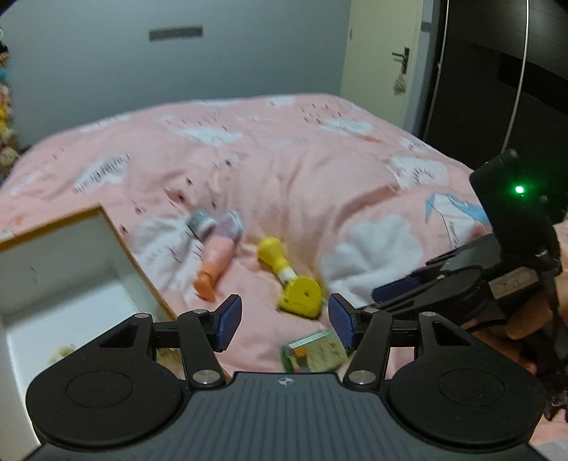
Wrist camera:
Depth reading at the surface at <367, 132>?
Answer: approx. 95.5 centimetres
Depth reading at the surface at <94, 244>?
Answer: approx. 30.5 centimetres
Depth reading at the surface at <408, 170>?
Answer: approx. 54.8 centimetres
Depth reading at the surface at <246, 17>?
Answer: approx. 157.5 centimetres
Depth reading at the surface at <136, 335>?
Answer: approx. 7.6 centimetres
Depth reading at the surface at <307, 72>?
Answer: approx. 212.2 centimetres
